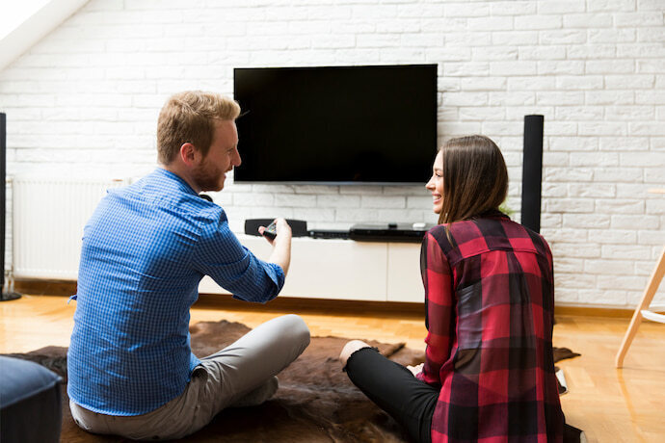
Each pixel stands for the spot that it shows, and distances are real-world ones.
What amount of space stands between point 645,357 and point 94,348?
7.65 feet

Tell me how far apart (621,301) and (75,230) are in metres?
3.32

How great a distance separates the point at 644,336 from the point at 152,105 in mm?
3146

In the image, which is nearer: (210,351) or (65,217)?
(210,351)

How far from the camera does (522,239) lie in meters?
1.28

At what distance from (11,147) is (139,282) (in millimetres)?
3171

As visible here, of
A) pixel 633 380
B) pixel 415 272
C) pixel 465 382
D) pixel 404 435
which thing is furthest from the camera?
pixel 415 272

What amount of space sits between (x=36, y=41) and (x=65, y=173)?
2.90 ft

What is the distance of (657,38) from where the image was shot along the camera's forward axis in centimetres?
318

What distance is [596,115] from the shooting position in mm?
3242

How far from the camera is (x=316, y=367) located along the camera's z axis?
2236 millimetres

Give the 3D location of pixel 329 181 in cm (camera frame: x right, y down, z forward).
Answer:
(-2, -24, 341)

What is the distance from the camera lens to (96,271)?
4.29 ft

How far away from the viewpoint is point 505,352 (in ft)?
4.03

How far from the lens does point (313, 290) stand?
3.27 m

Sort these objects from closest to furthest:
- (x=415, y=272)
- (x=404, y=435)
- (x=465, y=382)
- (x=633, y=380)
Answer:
(x=465, y=382), (x=404, y=435), (x=633, y=380), (x=415, y=272)

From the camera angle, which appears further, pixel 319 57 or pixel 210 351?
pixel 319 57

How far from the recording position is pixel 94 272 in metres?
1.31

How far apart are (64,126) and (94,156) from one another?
0.96 feet

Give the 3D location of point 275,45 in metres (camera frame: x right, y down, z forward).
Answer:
(-0.35, -1.08, 3.52)

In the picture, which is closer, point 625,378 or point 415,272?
point 625,378

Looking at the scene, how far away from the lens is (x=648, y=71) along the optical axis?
3191 mm

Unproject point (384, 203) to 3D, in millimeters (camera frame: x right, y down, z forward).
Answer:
(316, -109, 3492)
